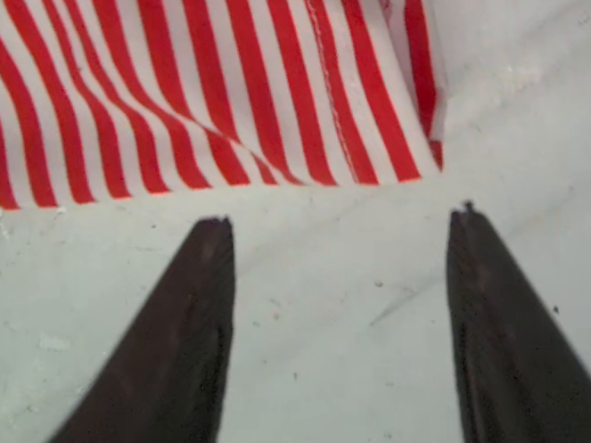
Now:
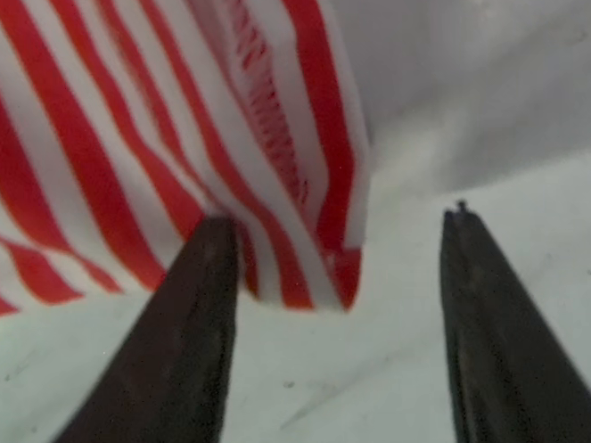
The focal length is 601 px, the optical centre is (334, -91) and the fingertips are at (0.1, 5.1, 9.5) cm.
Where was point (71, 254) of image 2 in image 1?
[244, 149]
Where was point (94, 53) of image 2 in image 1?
[281, 7]
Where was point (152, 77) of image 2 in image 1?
[318, 21]
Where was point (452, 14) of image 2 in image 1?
out of view
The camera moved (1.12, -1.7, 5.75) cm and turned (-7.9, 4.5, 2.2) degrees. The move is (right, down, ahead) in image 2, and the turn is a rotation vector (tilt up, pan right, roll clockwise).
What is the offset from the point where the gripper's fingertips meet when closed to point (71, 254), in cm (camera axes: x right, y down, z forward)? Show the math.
In image 1: (244, 149)
Lens distortion: small
With the camera's turn undone = (244, 149) rotated by (7.9, -4.5, -2.2) degrees = (208, 64)
Shift in y = 64 - 254 = -190 px
Pixels from centre = 64 - (-91) = 155 px
Depth = (focal length × move down - pixels from centre × move ahead) / shift = (601 × (-1.7) - 155 × 5.75) / (-190) = (-1021.7 - 891.25) / (-190) = -1912.95 / (-190) = 10.1 cm
Right of the camera ≈ -4.4 cm
Down from the camera ≈ 5.4 cm
From the fingertips = (right, down, depth) - fingertips = (-4.4, 5.4, 10.1) - (0.1, 5.1, 9.5) = (-4.5, 0.3, 0.6) cm
Between the fingers? maybe
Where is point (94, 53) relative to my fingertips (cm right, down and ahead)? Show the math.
In image 1: (281, 7)
Lens distortion: small
With the camera's turn undone = (281, 7) rotated by (7.9, -4.5, -2.2) degrees = (236, -73)
Shift in x = 236 - 94 = 142 px
Pixels from centre = 236 - 334 = -98 px
Depth = (focal length × move right - pixels from centre × move ahead) / shift = (601 × 1.12 - (-98) × 5.75) / 142 = (673.12 - (-563.5)) / 142 = 1236.62 / 142 = 8.7 cm
Right of the camera = (x - centre x) × depth / focal length = (94 - 334) × 8.7 / 601 = -3.5 cm
Down from the camera = (y - centre y) × depth / focal length = (53 - (-91)) × 8.7 / 601 = 2.1 cm
From the fingertips = (right, down, depth) - fingertips = (-3.5, 2.1, 8.7) - (0.1, 5.1, 9.5) = (-3.6, -3.0, -0.8) cm
Between the fingers? no
